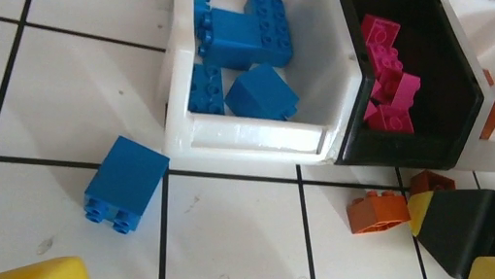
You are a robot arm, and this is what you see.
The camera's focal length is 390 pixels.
What camera-frame translation would place the blue plastic brick at pixel (x=121, y=188) exactly where the blue lego at pixel (x=206, y=90) is (left/right, up/down, forward/back)? Give it in mm.
35 to the right, 59 up, 62 forward
Is the blue plastic brick at pixel (x=121, y=188) narrow enough to fit between gripper fingers opened all the way to 71 millimeters?
yes
